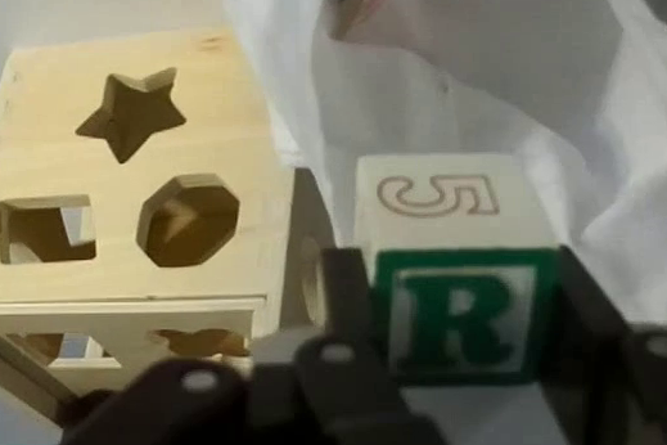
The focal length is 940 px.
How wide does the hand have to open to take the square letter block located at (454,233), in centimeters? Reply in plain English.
The width across the square letter block located at (454,233) works out to 3.0cm.

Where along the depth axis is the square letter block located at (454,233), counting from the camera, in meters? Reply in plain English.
The estimated depth of the square letter block located at (454,233) from the camera is 0.153m.

